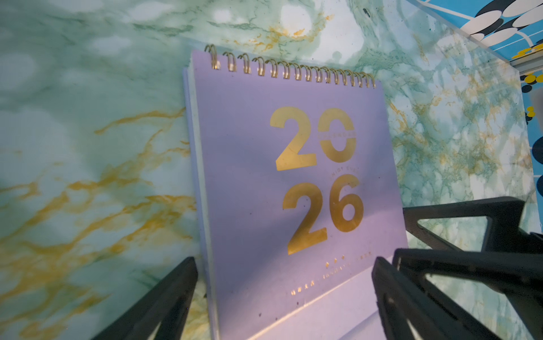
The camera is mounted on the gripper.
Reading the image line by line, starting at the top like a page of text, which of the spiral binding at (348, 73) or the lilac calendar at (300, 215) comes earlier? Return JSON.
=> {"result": "the spiral binding"}
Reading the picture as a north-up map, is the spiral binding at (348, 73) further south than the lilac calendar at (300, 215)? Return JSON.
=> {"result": "no"}
